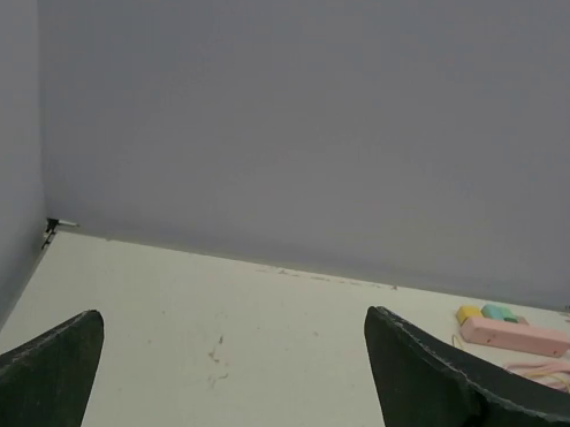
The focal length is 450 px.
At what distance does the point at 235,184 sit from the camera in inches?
31.69

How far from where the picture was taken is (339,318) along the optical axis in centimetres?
78.8

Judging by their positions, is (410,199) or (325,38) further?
(410,199)

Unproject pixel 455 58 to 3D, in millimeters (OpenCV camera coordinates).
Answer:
(259, -236, 711)

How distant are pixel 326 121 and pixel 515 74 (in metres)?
0.300

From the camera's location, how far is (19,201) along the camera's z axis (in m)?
0.688

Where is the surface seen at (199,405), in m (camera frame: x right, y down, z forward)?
(-0.113, 0.255, 0.573)

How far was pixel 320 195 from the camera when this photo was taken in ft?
2.716

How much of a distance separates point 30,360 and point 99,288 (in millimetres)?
653

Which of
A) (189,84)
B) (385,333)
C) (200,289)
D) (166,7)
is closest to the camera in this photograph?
(385,333)

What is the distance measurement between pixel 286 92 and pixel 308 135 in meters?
0.082

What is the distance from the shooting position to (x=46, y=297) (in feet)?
2.151

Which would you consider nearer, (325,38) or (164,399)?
(164,399)

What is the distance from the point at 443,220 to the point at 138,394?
2.053 ft

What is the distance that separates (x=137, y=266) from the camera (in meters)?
0.764

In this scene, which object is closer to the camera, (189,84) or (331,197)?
(189,84)

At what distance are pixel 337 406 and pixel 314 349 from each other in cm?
10.4

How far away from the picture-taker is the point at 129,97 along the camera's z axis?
2.326 feet

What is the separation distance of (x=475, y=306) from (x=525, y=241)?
0.177 m

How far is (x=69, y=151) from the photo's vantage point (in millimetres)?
752

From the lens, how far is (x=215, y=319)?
709 millimetres

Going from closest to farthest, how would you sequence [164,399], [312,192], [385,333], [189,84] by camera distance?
[385,333]
[164,399]
[189,84]
[312,192]

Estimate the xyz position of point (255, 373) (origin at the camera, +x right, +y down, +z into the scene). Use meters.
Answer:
(-0.044, 0.234, 0.641)
